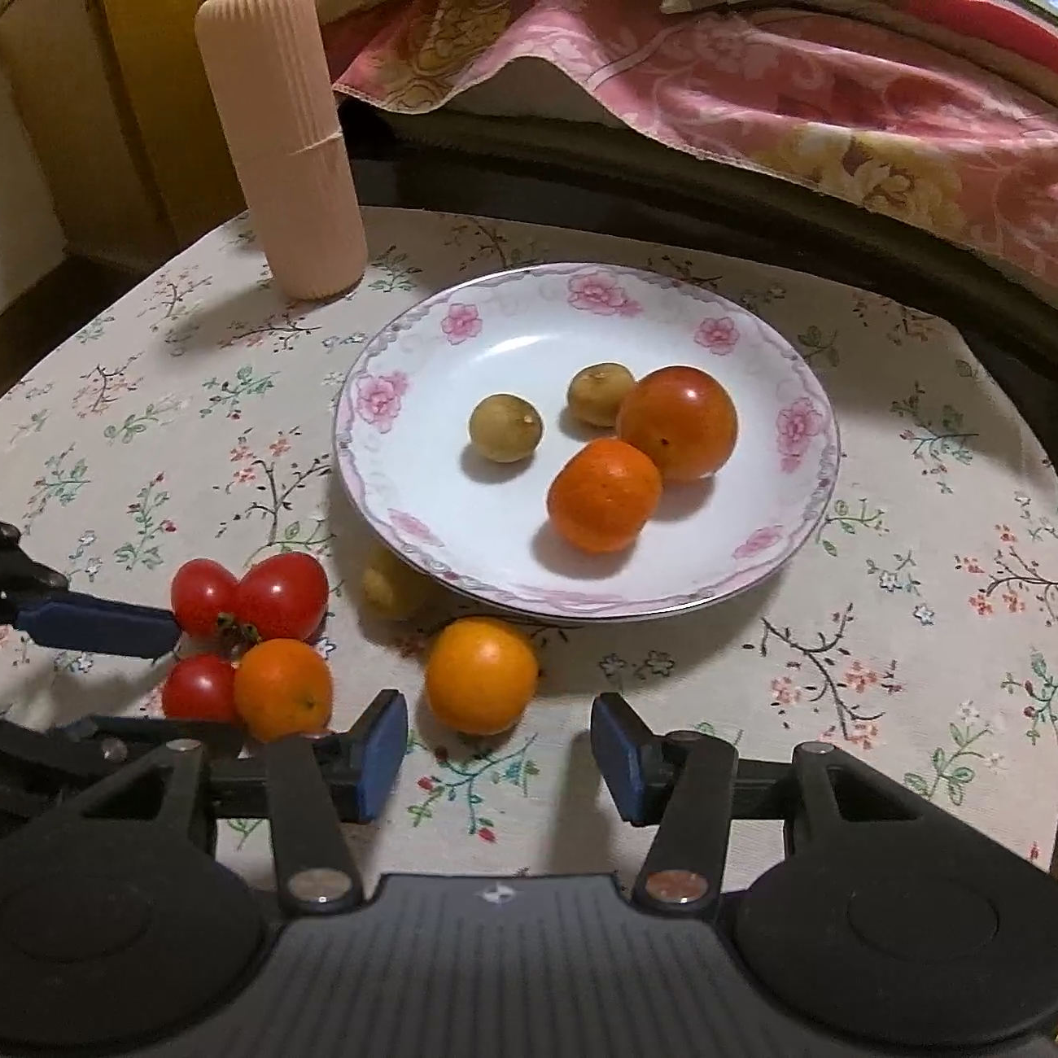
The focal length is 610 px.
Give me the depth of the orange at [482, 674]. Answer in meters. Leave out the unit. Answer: 0.161
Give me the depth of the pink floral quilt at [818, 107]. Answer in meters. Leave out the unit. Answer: 0.176
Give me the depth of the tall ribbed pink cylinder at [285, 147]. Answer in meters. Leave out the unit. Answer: 0.230
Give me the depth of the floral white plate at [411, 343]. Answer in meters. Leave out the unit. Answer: 0.240
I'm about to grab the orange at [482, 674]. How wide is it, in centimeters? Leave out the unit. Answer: 3.2
